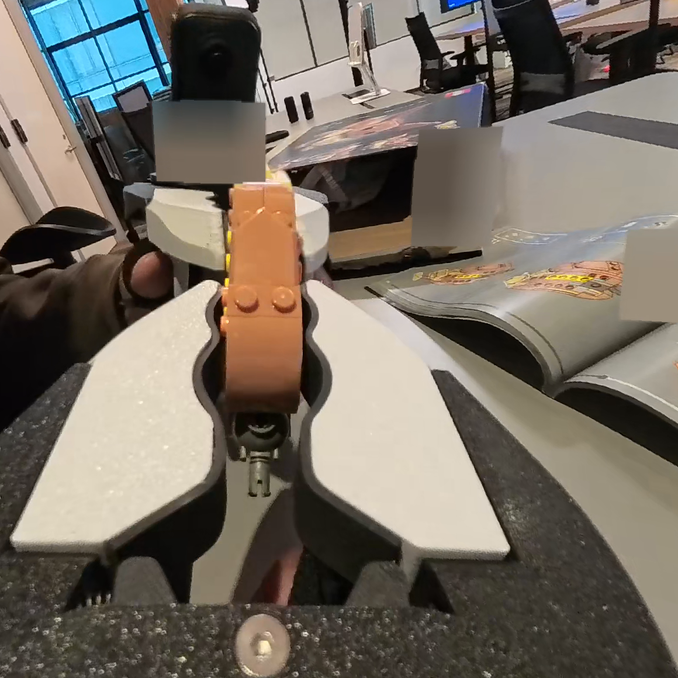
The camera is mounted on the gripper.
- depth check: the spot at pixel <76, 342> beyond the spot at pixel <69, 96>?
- No.
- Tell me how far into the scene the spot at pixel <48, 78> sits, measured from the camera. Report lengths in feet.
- 11.0 ft.
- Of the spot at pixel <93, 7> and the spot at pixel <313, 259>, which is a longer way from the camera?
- The spot at pixel <93, 7>.
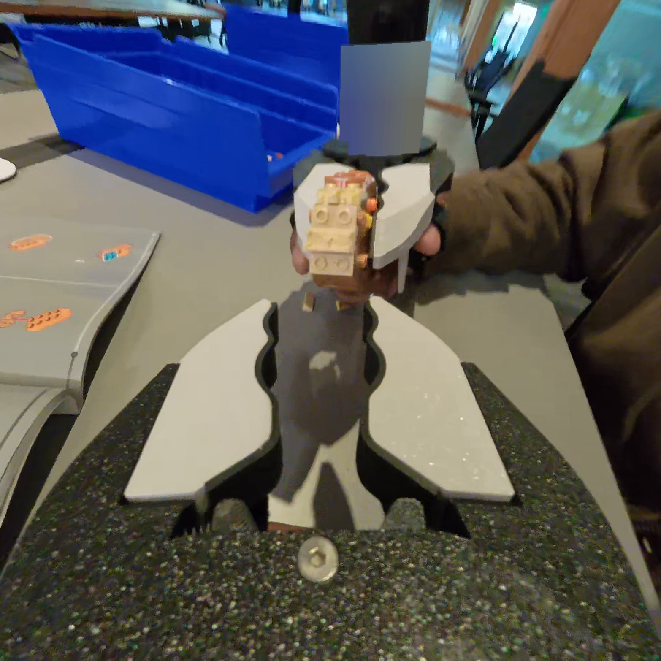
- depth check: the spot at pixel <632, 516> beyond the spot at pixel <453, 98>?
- No.
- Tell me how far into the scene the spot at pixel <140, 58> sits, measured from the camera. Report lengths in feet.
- 1.5 ft.
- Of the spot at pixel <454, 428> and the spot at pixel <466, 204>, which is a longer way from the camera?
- The spot at pixel <466, 204>.
